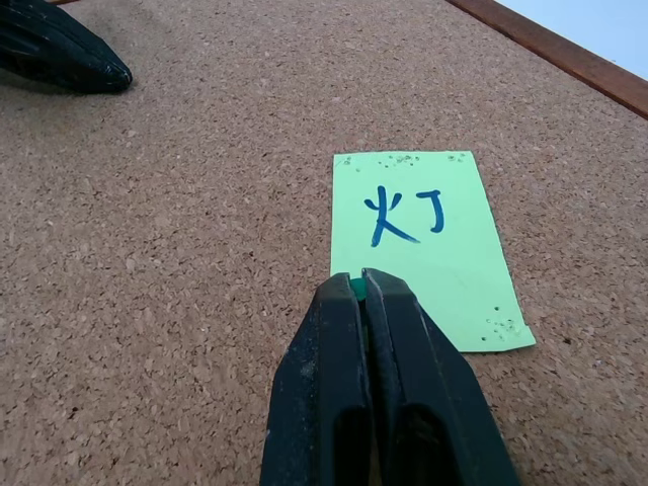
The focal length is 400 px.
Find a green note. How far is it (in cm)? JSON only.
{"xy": [435, 240], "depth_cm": 12.0}
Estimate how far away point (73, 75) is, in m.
0.171
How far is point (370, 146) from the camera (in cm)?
14.7
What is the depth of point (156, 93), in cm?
17.6
